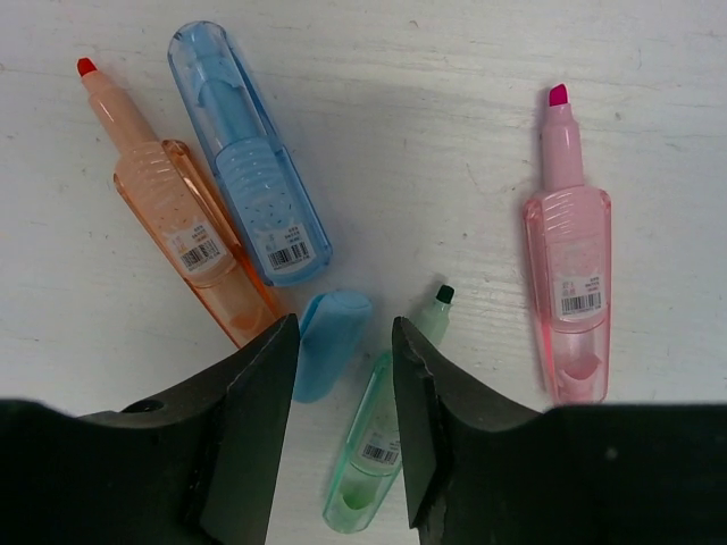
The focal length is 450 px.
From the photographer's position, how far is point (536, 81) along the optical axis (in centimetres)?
14.1

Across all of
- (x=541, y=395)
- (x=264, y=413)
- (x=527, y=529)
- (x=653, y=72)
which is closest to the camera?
(x=527, y=529)

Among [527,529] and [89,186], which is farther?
[89,186]

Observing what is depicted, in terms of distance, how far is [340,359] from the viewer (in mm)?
157

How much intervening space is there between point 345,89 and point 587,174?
8.6cm

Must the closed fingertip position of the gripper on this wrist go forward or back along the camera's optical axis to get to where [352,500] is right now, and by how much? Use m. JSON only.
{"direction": "forward", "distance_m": 0.034}

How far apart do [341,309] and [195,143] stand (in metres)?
0.07

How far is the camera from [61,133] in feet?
0.49

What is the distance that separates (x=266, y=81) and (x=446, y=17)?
0.06 meters

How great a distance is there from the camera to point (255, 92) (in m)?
0.14

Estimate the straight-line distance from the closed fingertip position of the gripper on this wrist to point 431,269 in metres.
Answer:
0.04

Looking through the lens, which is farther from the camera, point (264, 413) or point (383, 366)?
point (383, 366)

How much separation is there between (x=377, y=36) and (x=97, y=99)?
90 mm

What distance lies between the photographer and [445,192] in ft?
0.50

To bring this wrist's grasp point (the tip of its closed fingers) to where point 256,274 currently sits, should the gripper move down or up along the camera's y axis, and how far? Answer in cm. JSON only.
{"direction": "up", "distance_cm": 1.8}

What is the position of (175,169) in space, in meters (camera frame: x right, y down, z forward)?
(-0.060, -0.035, 0.141)

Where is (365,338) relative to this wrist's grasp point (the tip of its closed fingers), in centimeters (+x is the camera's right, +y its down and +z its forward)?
(0.7, 0.6, 2.1)

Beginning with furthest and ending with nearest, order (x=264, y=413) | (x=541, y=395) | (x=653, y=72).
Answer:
(x=541, y=395)
(x=653, y=72)
(x=264, y=413)

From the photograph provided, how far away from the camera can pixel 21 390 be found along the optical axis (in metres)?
0.18

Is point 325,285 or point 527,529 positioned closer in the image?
point 527,529

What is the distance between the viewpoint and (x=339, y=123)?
146 millimetres

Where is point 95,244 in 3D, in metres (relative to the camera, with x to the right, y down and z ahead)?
(-0.098, -0.013, 0.162)

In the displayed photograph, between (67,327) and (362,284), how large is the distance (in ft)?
0.38

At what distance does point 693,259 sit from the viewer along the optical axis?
157 millimetres

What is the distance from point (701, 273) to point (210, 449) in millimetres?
174

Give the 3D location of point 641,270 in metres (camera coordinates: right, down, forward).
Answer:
(0.100, -0.003, 0.159)

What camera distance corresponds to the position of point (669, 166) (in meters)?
0.15
